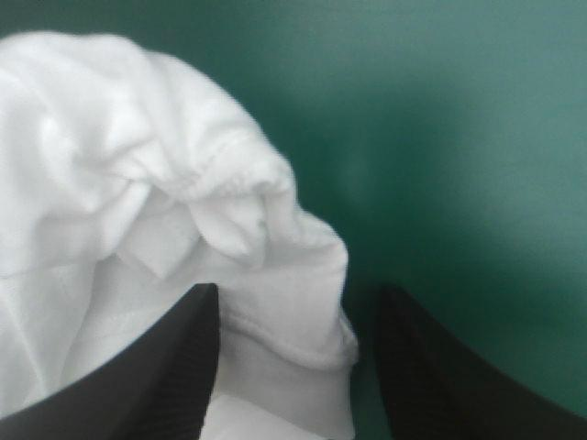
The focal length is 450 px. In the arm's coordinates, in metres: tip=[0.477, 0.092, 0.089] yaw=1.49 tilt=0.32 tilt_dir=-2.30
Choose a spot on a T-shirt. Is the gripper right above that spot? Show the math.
T-shirt: at (276, 303)
Going straight down, the gripper lands at: (297, 317)
Offset right in the picture ~ -0.004 m
Offset up in the picture ~ 0.005 m
Picture right, in the arm's axes = (cos(yaw), sin(yaw)) = (cos(1.49), sin(1.49)) = (0.081, 0.997)
Picture up, in the arm's axes = (-sin(yaw), cos(yaw)) = (-0.997, 0.081)
Move = offset right * picture right + offset up * picture up = -0.004 * (0.081, 0.997) + 0.005 * (-0.997, 0.081) = (-0.005, -0.004) m
New position = tip + move = (0.477, 0.092) + (-0.005, -0.004) = (0.472, 0.088) m
Distance to move = sqrt((-0.005)**2 + (-0.004)**2) = 0.006 m
Lined up (within 0.02 m)? 0.006 < 0.02, so yes
